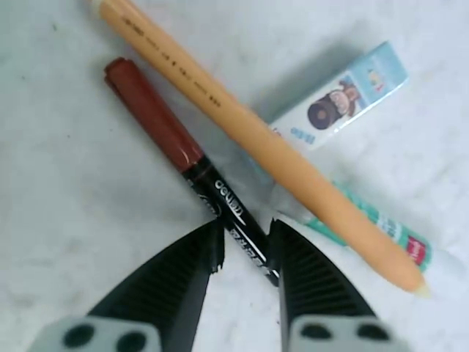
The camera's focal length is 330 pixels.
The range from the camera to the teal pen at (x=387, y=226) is 0.129 metres.
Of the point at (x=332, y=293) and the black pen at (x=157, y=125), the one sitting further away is the black pen at (x=157, y=125).
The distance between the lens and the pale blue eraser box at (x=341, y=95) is 0.107 metres.
